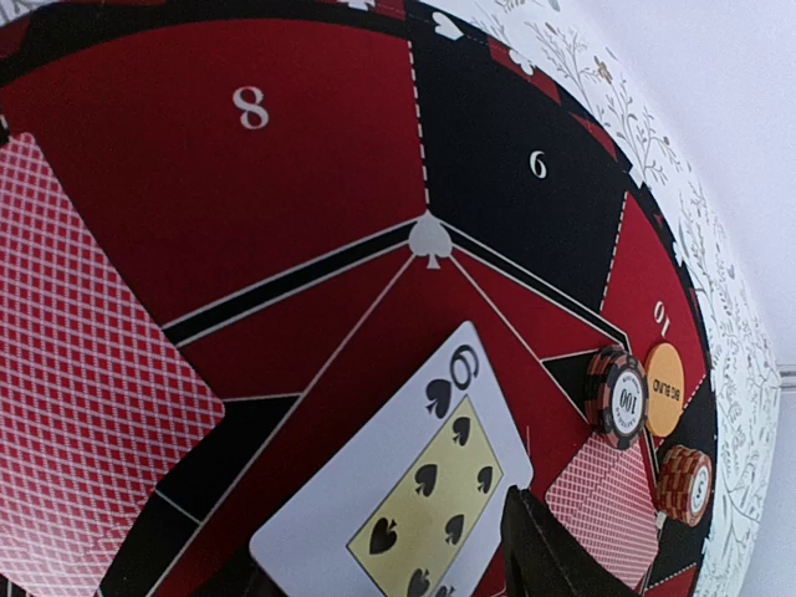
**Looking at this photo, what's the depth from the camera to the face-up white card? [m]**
approximately 0.092 m

